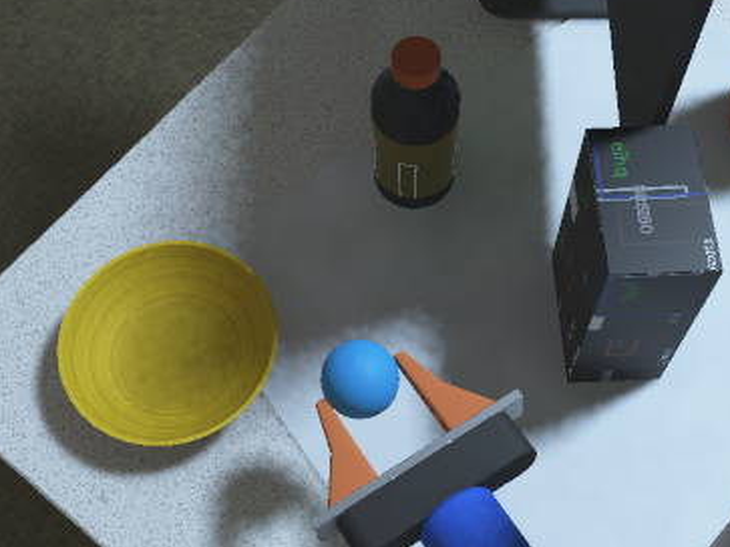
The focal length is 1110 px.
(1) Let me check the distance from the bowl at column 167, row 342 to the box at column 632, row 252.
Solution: I get 31.6 cm.
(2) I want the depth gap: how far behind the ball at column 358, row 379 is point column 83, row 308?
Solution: by 14.1 cm
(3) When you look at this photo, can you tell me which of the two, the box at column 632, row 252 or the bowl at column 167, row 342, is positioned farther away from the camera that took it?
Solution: The bowl is deeper.
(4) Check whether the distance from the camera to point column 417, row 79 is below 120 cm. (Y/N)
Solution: Y.
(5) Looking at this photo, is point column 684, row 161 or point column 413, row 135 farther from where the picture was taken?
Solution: Point column 413, row 135, by depth.
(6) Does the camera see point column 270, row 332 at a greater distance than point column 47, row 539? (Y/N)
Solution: N.
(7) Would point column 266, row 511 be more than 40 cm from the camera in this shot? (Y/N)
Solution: Y.
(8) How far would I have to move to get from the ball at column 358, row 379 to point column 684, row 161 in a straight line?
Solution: Somewhere around 21.1 cm.
